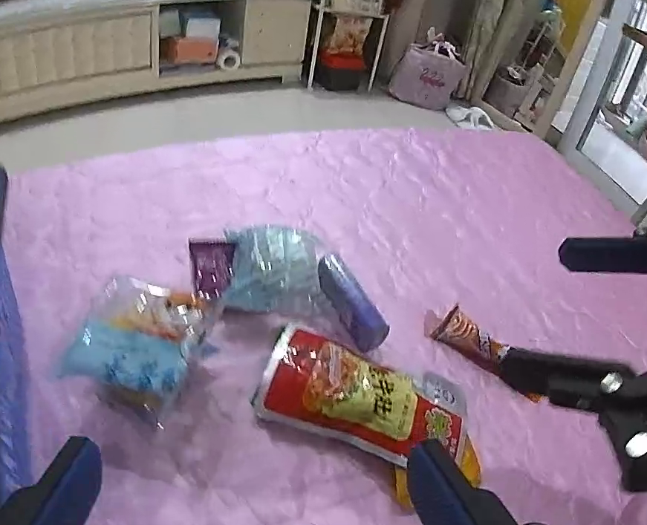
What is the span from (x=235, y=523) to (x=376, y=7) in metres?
1.741

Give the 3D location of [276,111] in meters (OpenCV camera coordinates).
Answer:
(-0.147, -0.523, 1.514)

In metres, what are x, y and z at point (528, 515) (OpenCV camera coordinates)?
(0.147, 0.164, 0.254)

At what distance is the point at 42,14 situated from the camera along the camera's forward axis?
3.416 feet

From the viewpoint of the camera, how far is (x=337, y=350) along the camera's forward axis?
0.295m

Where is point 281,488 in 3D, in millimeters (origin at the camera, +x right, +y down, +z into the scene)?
(-21, 131, 242)

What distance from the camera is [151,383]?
0.218 meters

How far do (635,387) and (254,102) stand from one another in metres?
1.578

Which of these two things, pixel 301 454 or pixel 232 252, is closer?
pixel 301 454

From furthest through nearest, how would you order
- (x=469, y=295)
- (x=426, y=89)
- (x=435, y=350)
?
(x=426, y=89) → (x=469, y=295) → (x=435, y=350)

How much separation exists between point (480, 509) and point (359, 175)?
445 mm

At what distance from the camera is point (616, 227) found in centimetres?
57.5

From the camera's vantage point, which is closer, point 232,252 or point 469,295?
point 232,252

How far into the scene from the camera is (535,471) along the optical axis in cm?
27.9

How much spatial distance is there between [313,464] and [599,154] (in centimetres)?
211.8

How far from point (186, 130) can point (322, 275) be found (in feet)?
3.763

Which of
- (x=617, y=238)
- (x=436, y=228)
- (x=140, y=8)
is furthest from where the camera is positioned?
(x=140, y=8)

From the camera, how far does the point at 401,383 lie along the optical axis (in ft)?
0.925

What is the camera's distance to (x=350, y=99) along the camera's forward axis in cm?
171.0

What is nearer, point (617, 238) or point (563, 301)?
point (617, 238)

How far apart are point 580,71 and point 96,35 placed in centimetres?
181.4

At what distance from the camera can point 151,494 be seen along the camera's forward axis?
0.723ft

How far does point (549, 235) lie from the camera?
19.85 inches
